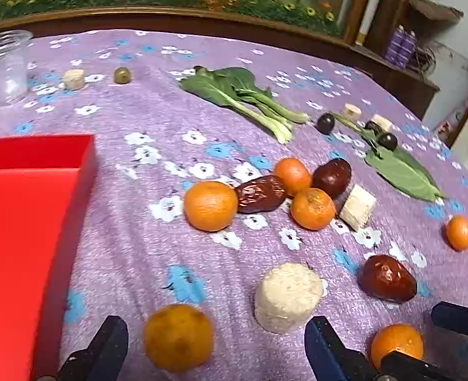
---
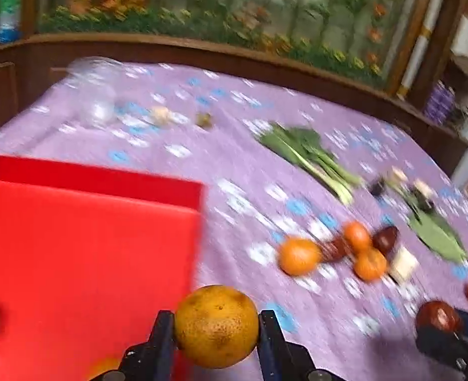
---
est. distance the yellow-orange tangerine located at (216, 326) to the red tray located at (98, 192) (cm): 22.5
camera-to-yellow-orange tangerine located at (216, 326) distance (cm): 9.3
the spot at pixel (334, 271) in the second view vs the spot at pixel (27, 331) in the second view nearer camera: spot at pixel (27, 331) in the second view
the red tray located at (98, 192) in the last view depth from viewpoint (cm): 27.5
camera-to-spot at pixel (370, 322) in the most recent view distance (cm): 22.9
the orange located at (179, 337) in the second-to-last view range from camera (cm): 12.1
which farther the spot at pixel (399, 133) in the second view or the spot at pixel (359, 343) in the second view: spot at pixel (399, 133) in the second view
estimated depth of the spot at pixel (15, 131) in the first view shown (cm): 26.0
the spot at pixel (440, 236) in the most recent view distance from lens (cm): 36.7
